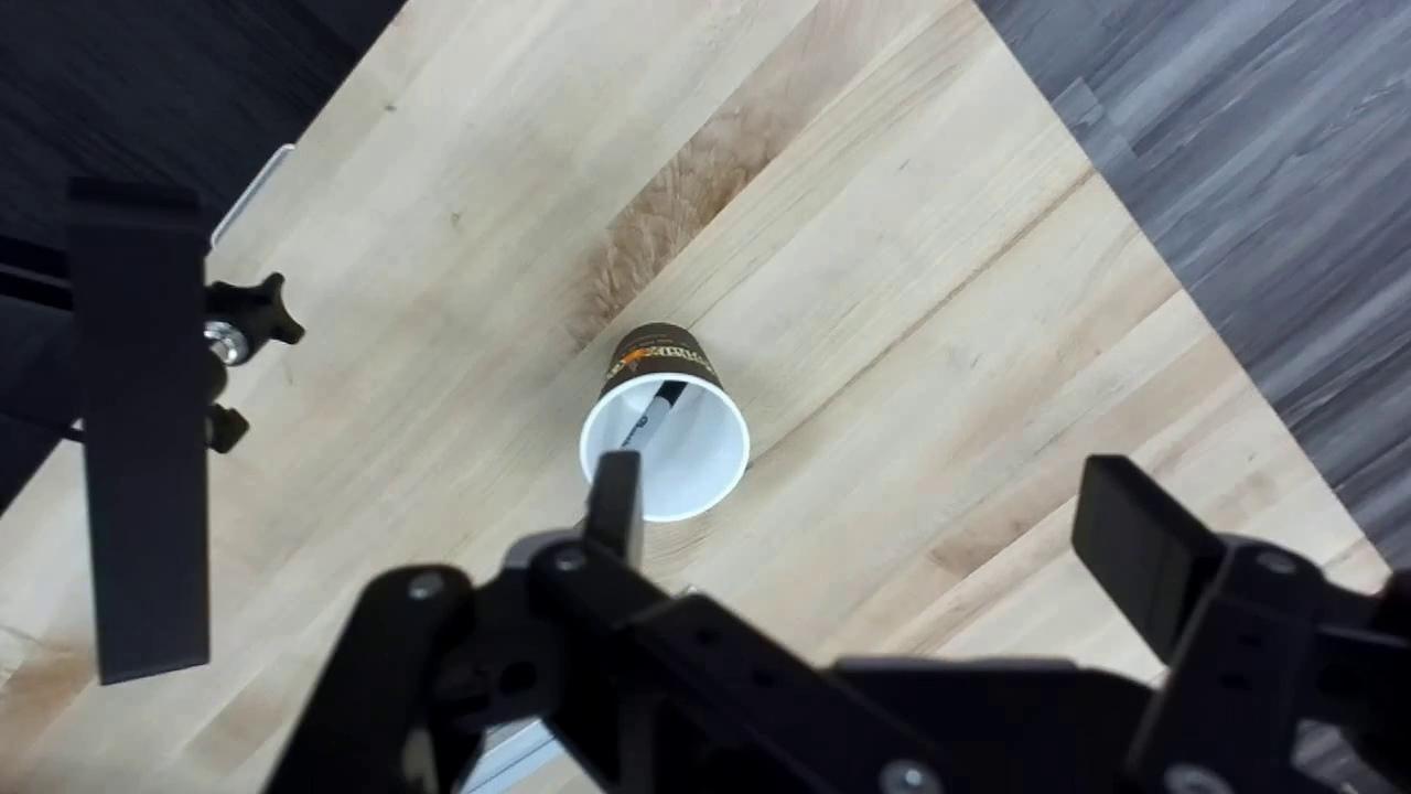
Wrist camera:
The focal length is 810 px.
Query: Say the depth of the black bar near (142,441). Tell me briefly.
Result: Roughly 259 mm from the viewpoint.
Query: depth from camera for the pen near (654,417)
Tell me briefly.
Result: 457 mm from the camera.
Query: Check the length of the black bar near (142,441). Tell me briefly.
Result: About 167 mm, I think.
